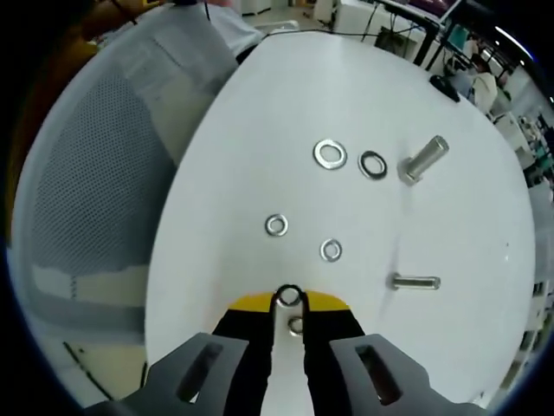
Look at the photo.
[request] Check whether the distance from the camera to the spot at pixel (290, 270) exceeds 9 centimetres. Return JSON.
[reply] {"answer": true}
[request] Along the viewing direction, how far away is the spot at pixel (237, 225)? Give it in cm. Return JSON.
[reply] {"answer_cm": 15.8}
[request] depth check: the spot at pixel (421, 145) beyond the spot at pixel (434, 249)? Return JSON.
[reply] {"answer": true}
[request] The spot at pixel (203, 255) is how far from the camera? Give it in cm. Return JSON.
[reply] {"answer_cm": 15.0}
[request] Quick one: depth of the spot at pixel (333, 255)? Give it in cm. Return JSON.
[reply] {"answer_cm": 15.1}
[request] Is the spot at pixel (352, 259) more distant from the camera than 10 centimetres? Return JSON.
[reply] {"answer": true}
